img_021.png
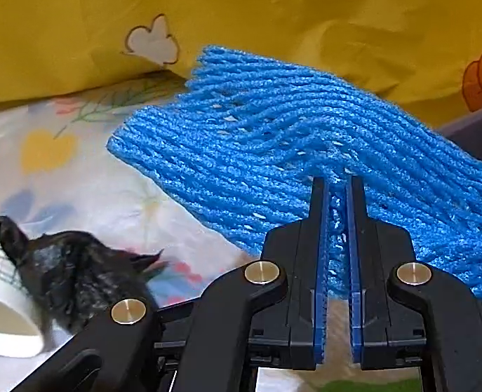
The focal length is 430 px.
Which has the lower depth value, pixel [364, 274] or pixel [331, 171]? Going with pixel [364, 274].
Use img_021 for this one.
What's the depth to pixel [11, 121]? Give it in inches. Roughly 16.2 inches from the viewpoint.
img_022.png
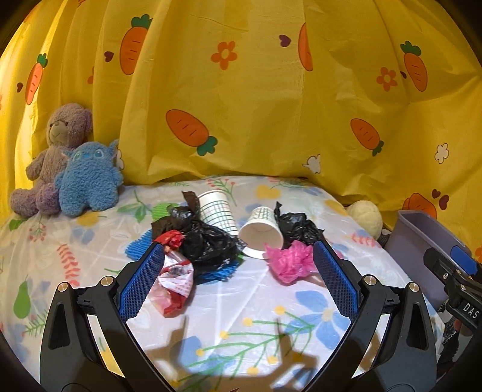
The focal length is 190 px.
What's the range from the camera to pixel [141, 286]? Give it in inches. Somewhere near 3.0 inches.
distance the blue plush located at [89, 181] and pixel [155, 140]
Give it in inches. About 7.8 inches.
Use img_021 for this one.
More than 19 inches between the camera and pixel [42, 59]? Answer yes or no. No
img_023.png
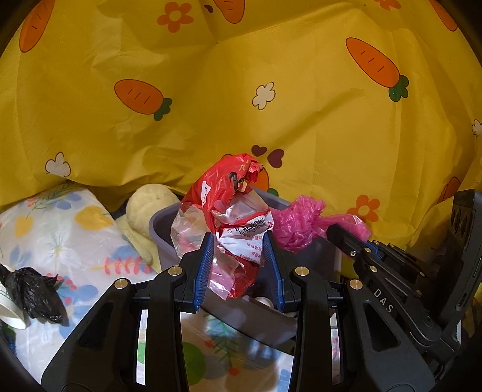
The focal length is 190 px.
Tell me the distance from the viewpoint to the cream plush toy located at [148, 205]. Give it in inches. Depth: 13.7 inches.
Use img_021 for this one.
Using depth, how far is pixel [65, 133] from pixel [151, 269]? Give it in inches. I'd say 7.1 inches.
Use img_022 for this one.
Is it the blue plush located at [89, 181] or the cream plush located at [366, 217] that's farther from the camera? It's the cream plush.
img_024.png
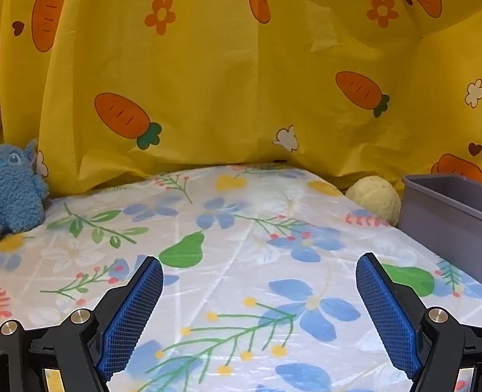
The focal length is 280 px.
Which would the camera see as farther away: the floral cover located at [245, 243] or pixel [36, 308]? I'd go with the floral cover located at [245, 243].
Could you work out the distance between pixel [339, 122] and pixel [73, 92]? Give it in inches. roughly 23.1 inches
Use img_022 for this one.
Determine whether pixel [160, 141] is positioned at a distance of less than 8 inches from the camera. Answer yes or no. No
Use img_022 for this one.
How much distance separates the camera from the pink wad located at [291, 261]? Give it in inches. Approximately 8.7 inches.
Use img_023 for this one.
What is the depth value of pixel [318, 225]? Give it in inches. The camera is 6.4 inches from pixel [318, 225].
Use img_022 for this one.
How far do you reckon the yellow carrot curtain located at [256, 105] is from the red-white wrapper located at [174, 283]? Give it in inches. Roughly 15.4 inches in a straight line.
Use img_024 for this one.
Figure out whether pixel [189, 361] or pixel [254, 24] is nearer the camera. Pixel [189, 361], by the look of it.
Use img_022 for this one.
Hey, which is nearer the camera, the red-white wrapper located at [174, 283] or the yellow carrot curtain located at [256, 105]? the red-white wrapper
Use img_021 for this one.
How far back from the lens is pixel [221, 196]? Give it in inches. I'd estimate 5.1 inches.
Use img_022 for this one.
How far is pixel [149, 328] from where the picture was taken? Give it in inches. 5.9 inches from the camera.
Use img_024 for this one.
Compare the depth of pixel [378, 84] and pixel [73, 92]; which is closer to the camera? The nearer one is pixel [73, 92].
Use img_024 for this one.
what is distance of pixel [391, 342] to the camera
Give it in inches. About 2.9 inches.
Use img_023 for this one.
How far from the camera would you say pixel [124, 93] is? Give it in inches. Approximately 12.5 inches.
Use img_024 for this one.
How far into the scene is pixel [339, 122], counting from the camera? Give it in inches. About 25.2 inches from the camera.
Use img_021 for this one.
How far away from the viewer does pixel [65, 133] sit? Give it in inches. I'd estimate 15.8 inches.
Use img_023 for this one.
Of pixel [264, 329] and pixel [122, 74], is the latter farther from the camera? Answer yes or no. Yes
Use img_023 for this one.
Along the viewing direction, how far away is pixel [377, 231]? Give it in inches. It's roughly 13.3 inches from the lens.
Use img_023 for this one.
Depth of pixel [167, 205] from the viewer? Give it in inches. About 14.6 inches.
